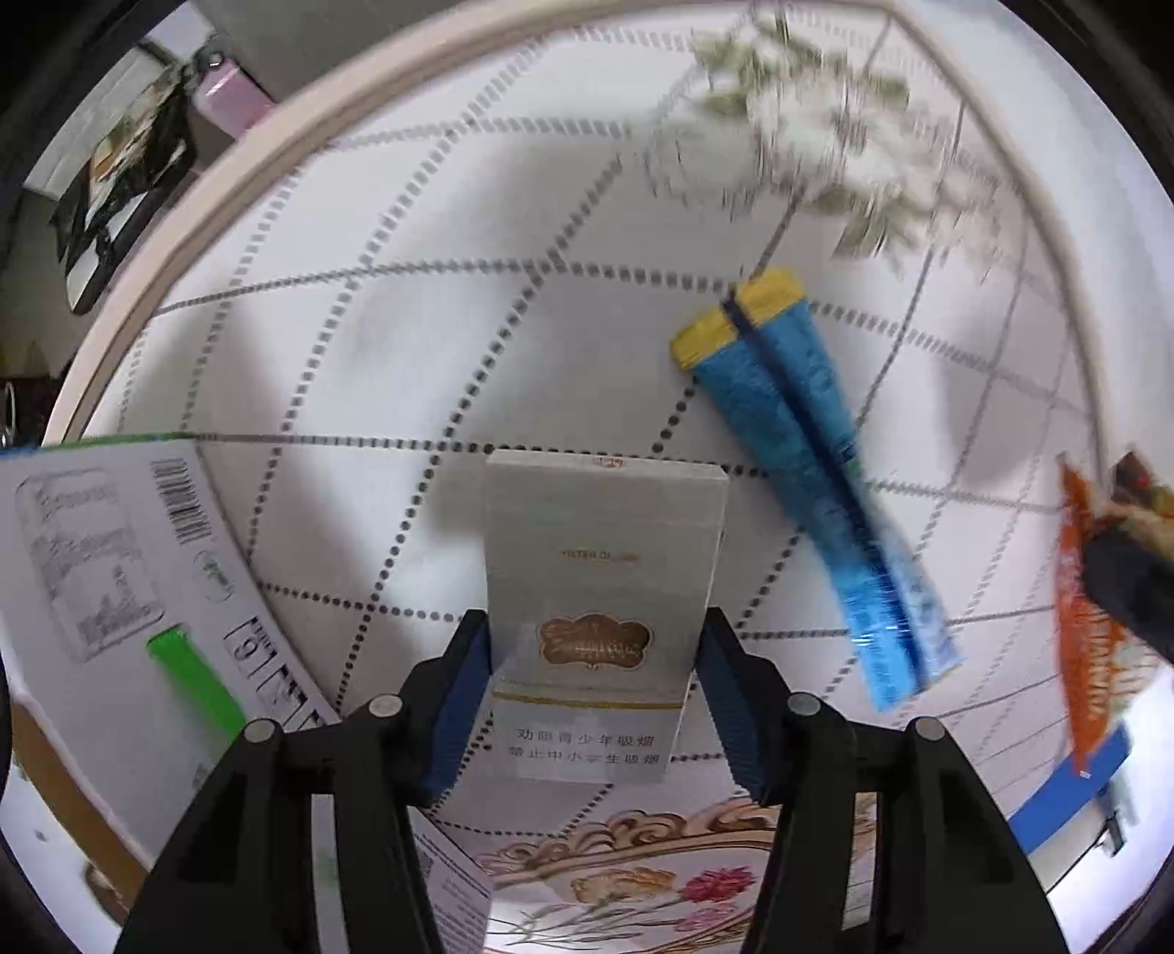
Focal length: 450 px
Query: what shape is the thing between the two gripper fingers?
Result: a flat rectangular box
Query: What gripper opening do I need for the pale grey cigarette pack seen at column 602, row 588 (inches)?
Result: about 2.1 in
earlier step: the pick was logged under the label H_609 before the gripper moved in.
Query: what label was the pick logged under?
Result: H_609
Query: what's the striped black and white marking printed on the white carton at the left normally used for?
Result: it's a barcode, used for scanning to identify the product.
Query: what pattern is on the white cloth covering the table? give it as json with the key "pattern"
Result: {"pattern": "grid of dotted lines"}
